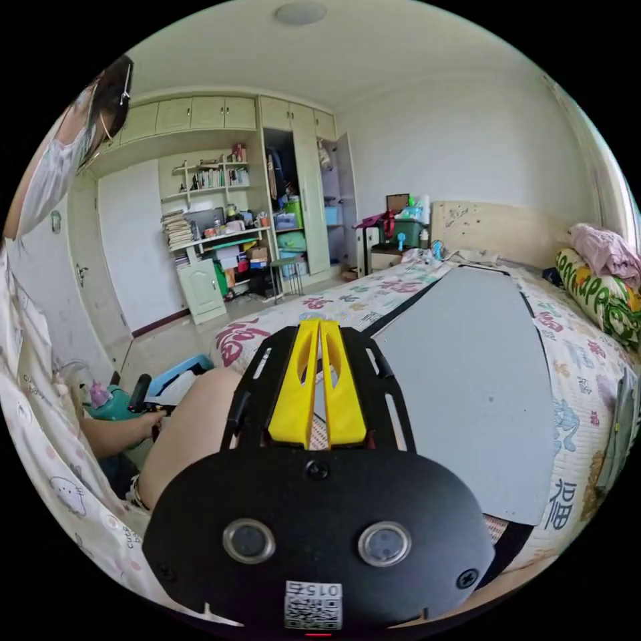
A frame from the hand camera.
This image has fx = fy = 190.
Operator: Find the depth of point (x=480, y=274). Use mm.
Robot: About 1510 millimetres from the camera.
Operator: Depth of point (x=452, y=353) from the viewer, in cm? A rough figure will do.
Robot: I'd say 57 centimetres.
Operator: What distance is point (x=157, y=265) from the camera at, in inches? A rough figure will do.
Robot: About 114 inches from the camera.
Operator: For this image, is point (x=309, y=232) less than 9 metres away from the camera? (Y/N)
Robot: Y
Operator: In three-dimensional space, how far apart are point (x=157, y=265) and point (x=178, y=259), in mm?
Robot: approx 895 millimetres
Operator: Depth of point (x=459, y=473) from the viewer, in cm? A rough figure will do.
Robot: Estimated at 25 centimetres.
